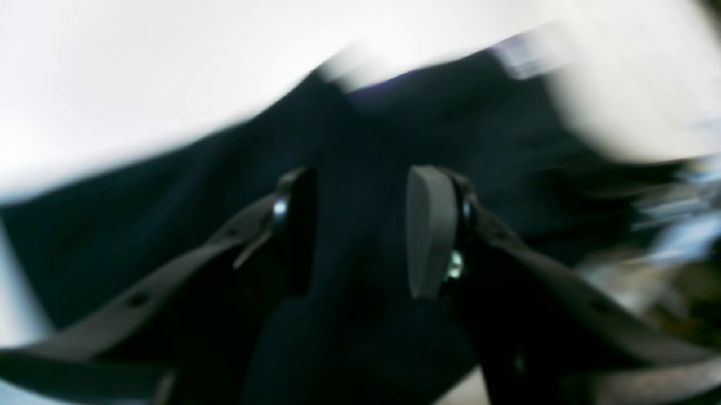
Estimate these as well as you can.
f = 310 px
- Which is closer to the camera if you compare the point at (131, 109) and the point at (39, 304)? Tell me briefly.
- That's the point at (39, 304).
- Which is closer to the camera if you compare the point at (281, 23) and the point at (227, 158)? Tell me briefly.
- That's the point at (227, 158).
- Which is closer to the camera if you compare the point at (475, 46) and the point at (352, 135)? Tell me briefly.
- That's the point at (352, 135).
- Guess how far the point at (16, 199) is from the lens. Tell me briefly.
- About 6.0 inches from the camera.
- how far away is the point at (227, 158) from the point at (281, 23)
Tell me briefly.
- Estimated: 4.5 inches.
